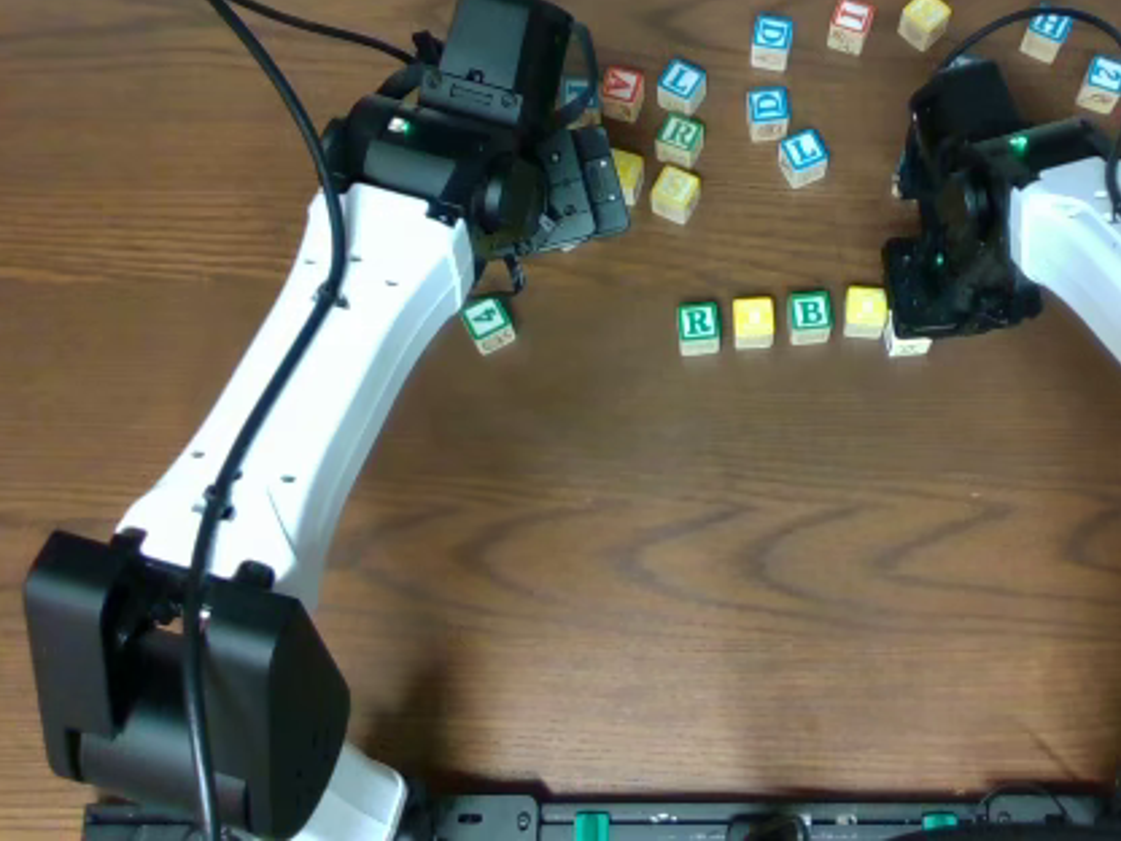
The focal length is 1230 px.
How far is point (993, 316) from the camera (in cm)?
82.9
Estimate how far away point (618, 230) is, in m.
0.74
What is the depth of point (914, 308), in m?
0.83
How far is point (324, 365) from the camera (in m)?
0.47
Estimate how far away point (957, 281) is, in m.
0.79
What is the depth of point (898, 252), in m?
0.84
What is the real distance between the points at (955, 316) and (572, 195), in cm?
27.7
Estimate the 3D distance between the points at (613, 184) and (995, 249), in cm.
22.7
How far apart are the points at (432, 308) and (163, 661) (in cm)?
17.2
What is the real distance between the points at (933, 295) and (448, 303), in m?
0.39
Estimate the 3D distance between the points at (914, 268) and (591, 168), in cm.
23.8
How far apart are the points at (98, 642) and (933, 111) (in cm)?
54.8
